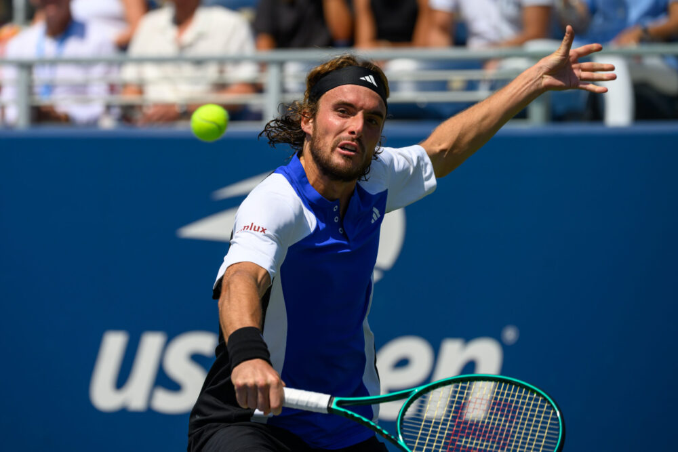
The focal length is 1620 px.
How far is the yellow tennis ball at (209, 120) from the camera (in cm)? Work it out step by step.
Opposite edges: (190, 122), (228, 122)
Physical size ≈ 21.2 cm
Size in pixels = 228 - 190 = 38 px
Depth = focal length × physical size / size in pixels = 1620 × 21.2 / 38 = 903.8 cm
